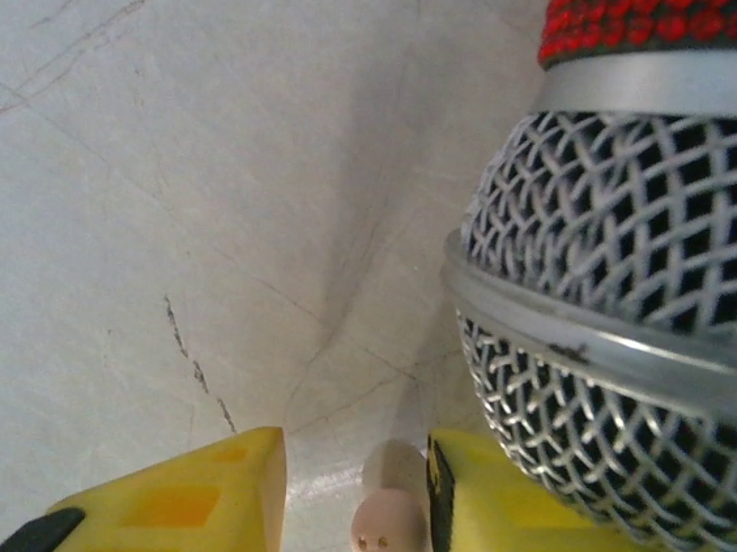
Q: Moving the microphone at column 616, row 274 away from the photo's centre by pushing: which side is the pusher on, left or right?
A: left
Q: If the microphone at column 616, row 274 were shoved to the right across the picture, would it head toward the edge or the middle?
A: the edge
Q: Moving straight at a fixed speed, which of the microphone at column 616, row 274 or the earbud at column 387, row 535 would take the camera fewer seconds to touch?
A: the microphone
